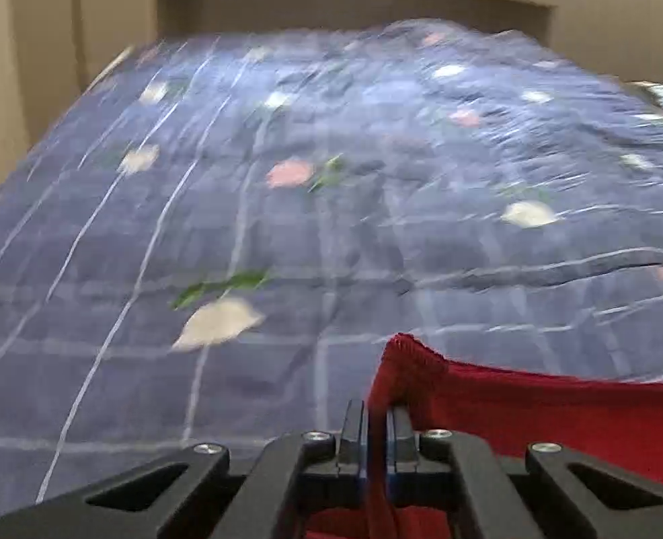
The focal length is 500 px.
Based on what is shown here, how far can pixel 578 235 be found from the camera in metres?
0.390

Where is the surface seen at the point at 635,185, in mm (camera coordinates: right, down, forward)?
(336, -98, 476)

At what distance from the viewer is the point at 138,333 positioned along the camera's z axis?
0.285 metres

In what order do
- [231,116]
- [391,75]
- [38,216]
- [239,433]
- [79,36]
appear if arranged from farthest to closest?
[79,36] > [391,75] > [231,116] > [38,216] > [239,433]

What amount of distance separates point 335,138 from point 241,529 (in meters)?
0.509

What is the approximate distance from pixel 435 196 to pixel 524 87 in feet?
1.526

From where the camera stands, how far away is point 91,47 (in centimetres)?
143.4

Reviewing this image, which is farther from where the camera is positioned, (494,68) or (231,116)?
(494,68)

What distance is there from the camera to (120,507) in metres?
0.076

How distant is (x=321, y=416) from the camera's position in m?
0.241

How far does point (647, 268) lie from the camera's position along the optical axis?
1.137ft

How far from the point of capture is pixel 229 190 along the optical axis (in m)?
0.431

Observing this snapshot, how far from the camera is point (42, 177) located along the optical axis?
457mm

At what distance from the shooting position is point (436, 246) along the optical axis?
376mm

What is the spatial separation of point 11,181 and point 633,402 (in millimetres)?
586

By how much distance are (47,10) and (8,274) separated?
1.527 metres

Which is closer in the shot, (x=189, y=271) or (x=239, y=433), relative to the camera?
(x=239, y=433)

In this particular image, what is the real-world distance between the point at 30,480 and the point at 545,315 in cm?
32.4

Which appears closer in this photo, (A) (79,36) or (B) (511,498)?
(B) (511,498)

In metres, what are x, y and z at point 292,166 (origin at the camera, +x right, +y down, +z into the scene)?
(-0.039, -0.099, 0.475)

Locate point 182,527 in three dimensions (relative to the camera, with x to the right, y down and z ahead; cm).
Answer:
(-2.5, 4.1, 7.0)

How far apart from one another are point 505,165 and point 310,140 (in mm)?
214

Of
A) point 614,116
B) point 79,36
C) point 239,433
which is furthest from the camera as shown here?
point 79,36
